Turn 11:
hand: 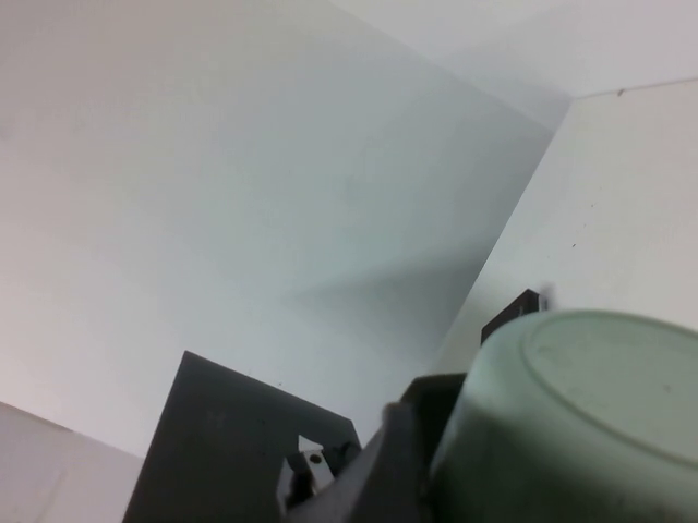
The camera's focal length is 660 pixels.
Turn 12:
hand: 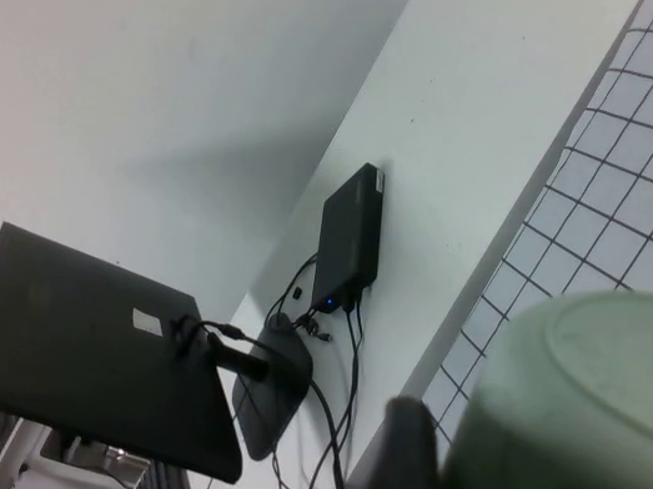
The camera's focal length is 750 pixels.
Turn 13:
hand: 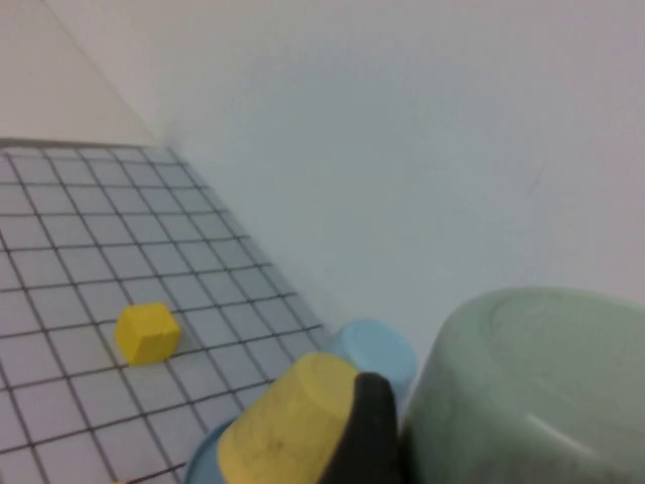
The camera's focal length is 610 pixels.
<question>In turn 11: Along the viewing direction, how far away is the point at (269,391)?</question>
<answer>1.04 m.</answer>
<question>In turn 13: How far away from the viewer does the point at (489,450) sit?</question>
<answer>0.09 m.</answer>
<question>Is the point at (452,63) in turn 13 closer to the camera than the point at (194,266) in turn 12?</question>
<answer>Yes.</answer>
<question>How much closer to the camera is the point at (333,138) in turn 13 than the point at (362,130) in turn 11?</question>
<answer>0.65 m.</answer>
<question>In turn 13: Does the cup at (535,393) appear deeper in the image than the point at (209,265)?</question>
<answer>No.</answer>
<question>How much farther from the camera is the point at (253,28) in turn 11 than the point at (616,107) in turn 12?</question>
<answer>0.51 m.</answer>
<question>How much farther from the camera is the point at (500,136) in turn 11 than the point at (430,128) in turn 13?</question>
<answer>0.76 m.</answer>
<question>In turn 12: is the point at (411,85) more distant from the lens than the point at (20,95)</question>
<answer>No.</answer>
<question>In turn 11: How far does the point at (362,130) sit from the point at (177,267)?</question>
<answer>0.43 m.</answer>
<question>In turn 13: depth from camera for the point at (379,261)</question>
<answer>0.55 m.</answer>
